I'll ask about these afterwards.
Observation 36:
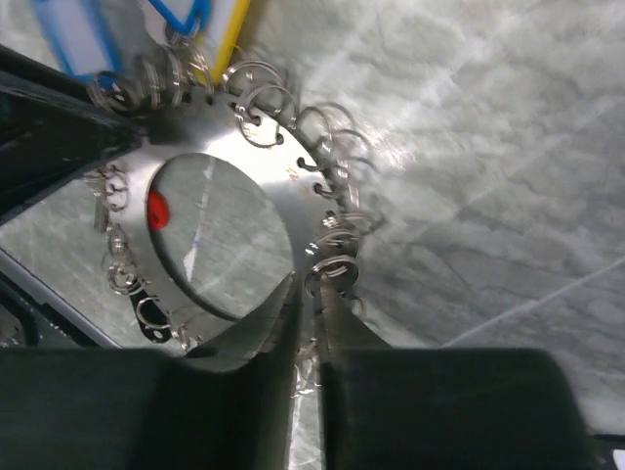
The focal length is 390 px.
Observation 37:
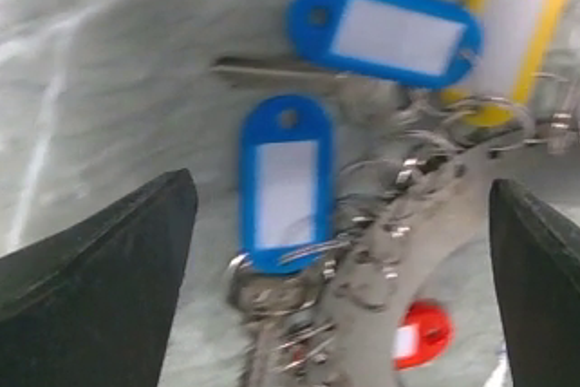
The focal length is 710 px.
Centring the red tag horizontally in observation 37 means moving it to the left.
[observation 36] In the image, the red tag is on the left.
